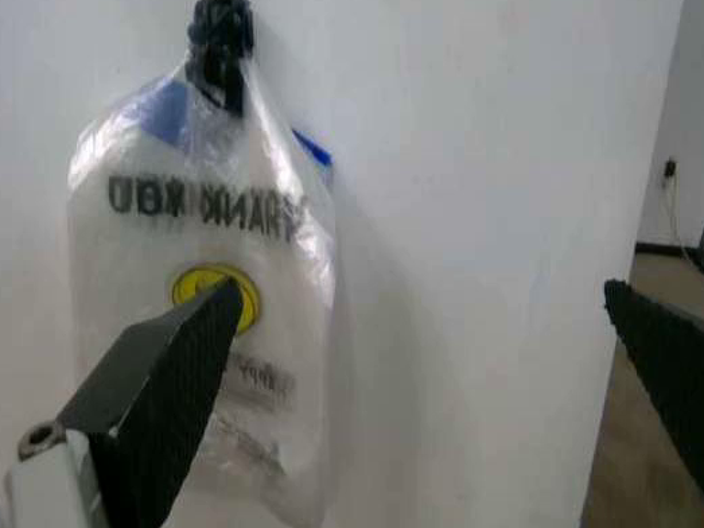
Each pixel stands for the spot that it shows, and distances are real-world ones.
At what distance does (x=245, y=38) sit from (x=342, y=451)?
407 mm

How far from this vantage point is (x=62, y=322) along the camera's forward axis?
578 millimetres

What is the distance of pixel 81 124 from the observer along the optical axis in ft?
1.735

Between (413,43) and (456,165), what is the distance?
0.379 feet

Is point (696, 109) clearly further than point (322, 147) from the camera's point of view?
Yes

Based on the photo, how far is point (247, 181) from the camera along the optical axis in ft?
1.598

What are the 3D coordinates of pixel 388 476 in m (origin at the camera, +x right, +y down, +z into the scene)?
(0.051, 0.225, 0.611)

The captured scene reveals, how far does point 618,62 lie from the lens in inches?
19.58

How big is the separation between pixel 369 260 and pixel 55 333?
414 mm

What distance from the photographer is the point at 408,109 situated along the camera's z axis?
514 millimetres

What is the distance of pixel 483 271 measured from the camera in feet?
1.803

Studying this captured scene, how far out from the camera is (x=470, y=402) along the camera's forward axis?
0.586 m

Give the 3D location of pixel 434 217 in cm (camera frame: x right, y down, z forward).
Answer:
(10.1, -4.2, 53.7)

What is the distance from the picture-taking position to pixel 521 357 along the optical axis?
1.876 feet

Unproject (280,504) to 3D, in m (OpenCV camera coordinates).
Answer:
(-0.080, 0.201, 0.484)

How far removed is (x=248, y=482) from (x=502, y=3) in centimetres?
50.9

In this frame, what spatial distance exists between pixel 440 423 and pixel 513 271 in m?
0.184

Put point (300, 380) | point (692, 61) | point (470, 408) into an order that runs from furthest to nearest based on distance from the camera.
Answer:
1. point (692, 61)
2. point (470, 408)
3. point (300, 380)

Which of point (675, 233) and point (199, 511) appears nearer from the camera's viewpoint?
point (199, 511)

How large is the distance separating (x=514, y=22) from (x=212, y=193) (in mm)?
371

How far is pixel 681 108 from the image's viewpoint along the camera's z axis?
8.372ft

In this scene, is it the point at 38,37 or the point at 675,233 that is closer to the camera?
the point at 38,37

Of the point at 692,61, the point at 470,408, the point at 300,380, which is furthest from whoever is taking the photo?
the point at 692,61
